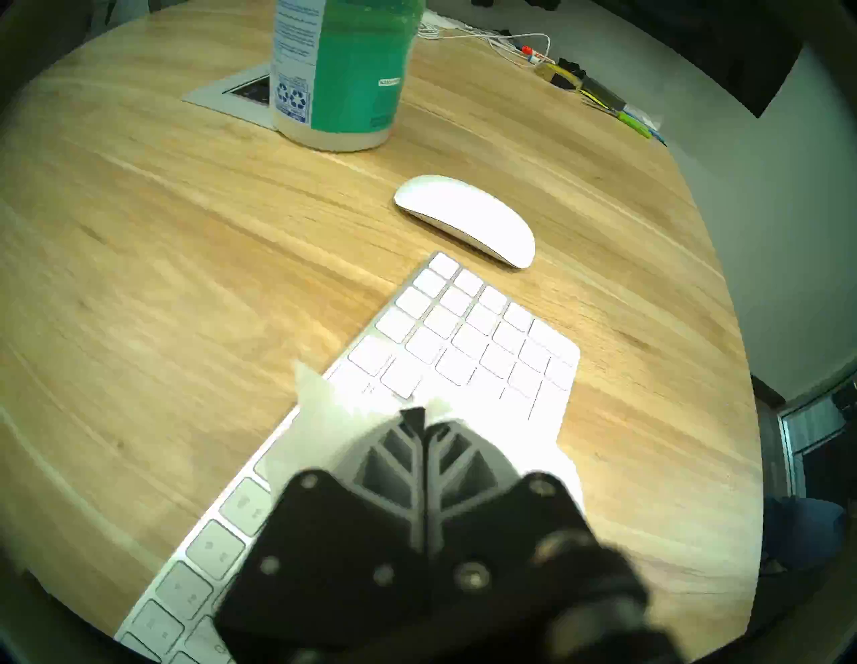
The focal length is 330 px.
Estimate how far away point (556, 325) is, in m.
0.217
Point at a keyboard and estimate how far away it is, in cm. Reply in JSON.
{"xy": [468, 342], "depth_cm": 17.9}
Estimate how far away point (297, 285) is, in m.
0.176
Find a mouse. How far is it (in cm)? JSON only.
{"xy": [462, 217], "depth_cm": 22.4}
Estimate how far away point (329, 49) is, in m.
0.185
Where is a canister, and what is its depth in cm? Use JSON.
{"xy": [342, 75], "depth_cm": 20.1}
